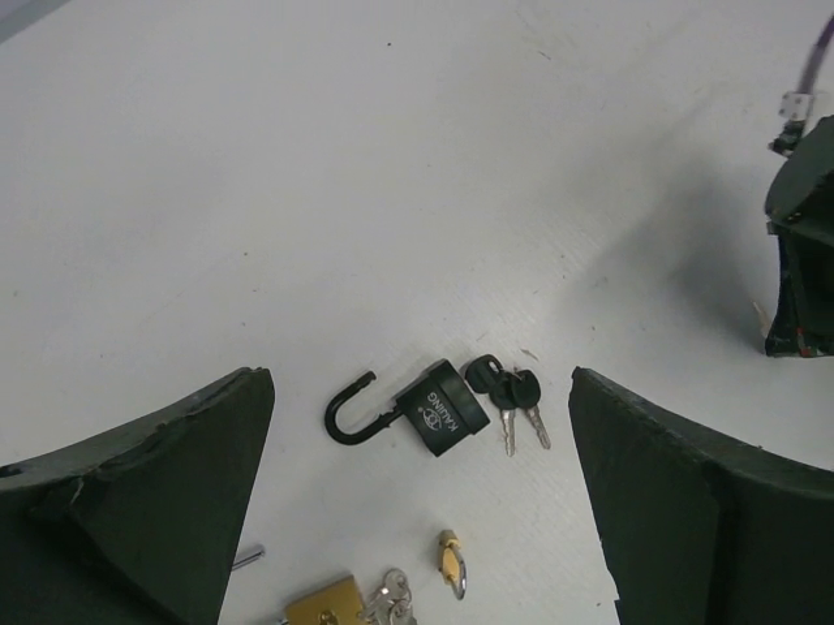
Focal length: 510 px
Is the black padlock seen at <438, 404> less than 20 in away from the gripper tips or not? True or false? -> True.
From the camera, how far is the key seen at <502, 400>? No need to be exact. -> 15 in.
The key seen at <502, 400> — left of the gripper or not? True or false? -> False.
